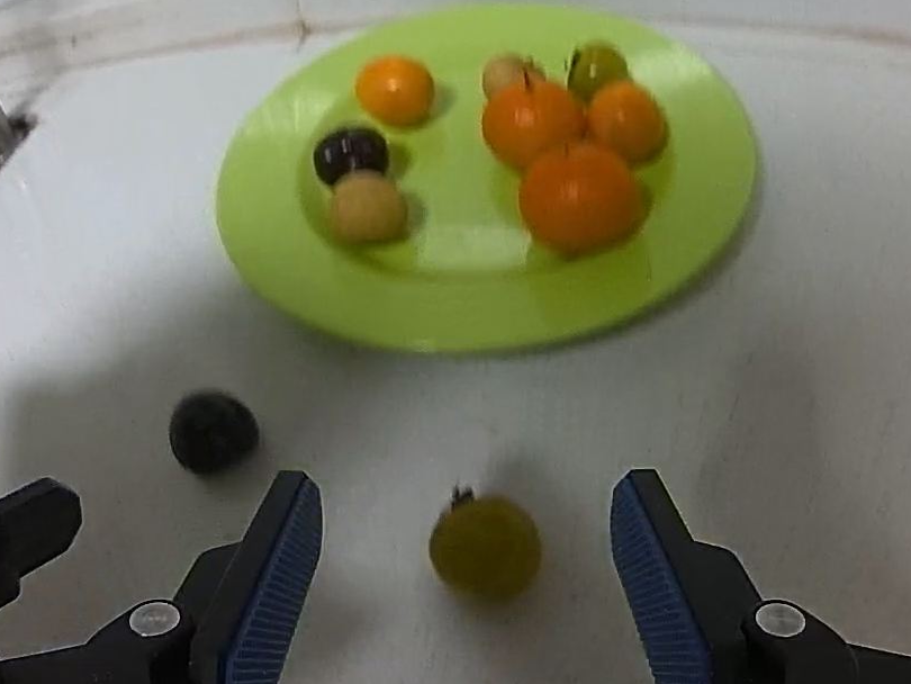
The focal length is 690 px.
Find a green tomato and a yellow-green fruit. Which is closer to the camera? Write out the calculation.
Green tomato: pixel (596, 65), depth ≈ 27.9 cm
Yellow-green fruit: pixel (484, 543), depth ≈ 16.0 cm
Compare the depths: 16.0 < 27.9
Closer: yellow-green fruit
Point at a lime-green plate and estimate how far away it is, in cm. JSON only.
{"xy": [465, 284], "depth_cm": 23.2}
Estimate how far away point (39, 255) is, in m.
0.29
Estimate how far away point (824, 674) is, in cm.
6.4
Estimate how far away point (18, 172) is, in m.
0.35
